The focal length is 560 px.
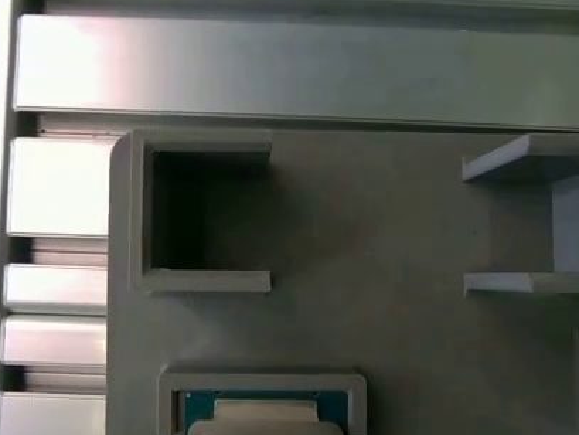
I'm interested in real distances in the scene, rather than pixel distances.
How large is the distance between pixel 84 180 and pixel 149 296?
0.140 ft

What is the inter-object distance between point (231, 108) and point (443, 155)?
2.65 inches

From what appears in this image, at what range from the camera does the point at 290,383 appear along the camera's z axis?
0.15 metres

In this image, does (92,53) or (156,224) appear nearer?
(156,224)

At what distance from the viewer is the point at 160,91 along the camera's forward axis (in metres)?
0.18

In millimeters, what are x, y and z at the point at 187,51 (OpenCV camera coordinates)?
(-33, -53, 178)

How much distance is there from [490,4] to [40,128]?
15.1 cm

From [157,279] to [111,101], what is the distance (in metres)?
0.07

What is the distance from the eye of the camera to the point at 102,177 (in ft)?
0.57

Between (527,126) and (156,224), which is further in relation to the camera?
(527,126)

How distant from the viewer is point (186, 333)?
16.5 cm

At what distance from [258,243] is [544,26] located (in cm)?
11.8

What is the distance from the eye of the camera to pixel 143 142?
13.0cm

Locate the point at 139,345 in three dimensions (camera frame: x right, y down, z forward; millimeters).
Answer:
(-45, 38, 163)

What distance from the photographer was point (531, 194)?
0.18 m

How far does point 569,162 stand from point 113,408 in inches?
5.60

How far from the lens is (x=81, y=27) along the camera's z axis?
0.579 feet

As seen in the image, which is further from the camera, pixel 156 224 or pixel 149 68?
pixel 149 68

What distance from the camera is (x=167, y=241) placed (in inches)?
5.70

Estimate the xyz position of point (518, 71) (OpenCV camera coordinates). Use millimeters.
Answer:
(73, -46, 186)

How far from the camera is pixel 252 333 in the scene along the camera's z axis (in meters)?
0.17
